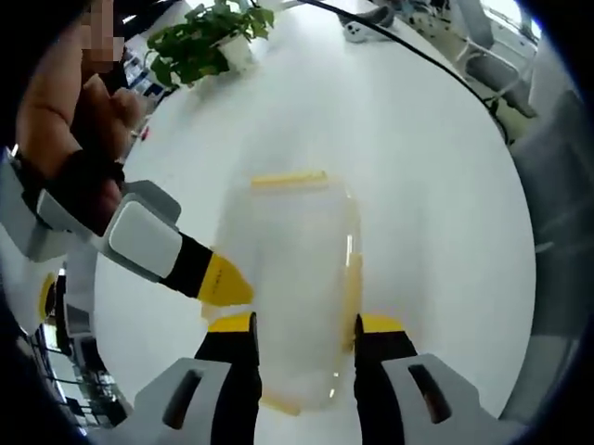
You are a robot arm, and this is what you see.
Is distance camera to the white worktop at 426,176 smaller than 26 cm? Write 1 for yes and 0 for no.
1
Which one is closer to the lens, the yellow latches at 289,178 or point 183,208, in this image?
The yellow latches at 289,178
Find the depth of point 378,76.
About 25.2 cm
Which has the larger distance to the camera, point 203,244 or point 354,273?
Point 203,244
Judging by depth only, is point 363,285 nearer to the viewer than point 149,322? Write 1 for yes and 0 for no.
1
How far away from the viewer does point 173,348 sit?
About 21.6 cm
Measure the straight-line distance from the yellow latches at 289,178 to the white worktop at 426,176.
About 16.1 cm
